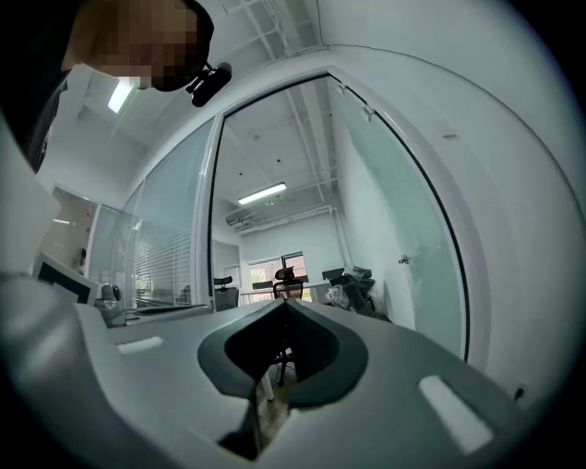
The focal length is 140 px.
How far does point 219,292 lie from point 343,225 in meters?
3.745

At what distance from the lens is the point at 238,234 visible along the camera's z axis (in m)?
5.085

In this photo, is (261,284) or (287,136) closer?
(287,136)

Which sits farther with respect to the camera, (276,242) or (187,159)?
(276,242)

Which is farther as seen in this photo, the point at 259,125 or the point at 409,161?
the point at 259,125

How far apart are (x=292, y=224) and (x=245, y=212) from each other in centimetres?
176.4

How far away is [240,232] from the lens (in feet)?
16.393

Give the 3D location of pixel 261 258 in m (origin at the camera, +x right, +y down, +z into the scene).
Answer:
(-1.130, 0.853, 4.915)

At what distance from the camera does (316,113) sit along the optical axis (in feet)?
6.038

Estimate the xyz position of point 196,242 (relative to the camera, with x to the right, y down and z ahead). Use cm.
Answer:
(-41.8, 3.6, 52.9)

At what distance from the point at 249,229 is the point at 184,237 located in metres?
4.407

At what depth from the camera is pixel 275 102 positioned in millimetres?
1757

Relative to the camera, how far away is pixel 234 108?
84.3 cm

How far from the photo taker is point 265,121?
6.832 ft

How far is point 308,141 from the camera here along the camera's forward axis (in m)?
2.623

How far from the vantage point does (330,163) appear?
3.307 metres

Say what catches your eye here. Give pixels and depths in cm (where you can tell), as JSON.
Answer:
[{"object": "glass door", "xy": [403, 238]}, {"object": "small handle", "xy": [402, 260], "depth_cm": 97.2}]

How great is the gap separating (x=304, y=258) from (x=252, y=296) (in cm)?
228.0
